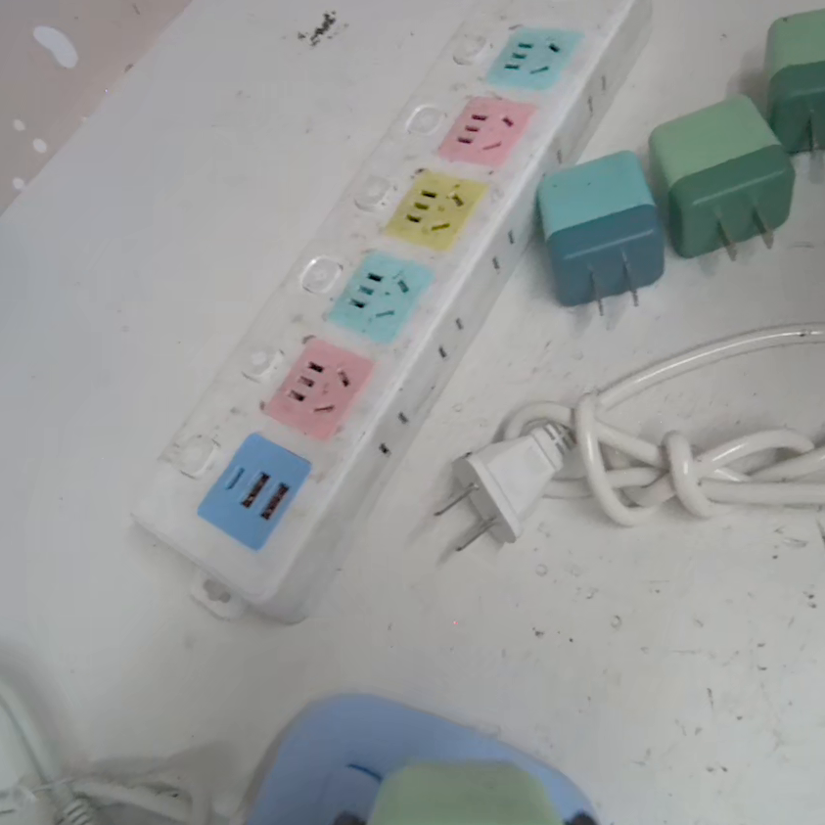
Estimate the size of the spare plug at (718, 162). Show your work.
Real size ≈ 5.0 cm
Edges: (701, 109), (744, 239)
Size in the image = √((744 - 701)² + (239 - 109)²) = 137 px
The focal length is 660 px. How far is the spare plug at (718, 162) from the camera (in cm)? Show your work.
Depth = focal length × real size / size in the image = 660 × 5.0 / 137 = 24.1 cm
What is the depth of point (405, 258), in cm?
26.0
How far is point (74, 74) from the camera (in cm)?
47.1
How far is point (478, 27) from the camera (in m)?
0.309
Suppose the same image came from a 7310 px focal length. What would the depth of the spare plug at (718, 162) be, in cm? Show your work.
Depth = focal length × real size / size in the image = 7310 × 5.0 / 137 = 266.8 cm
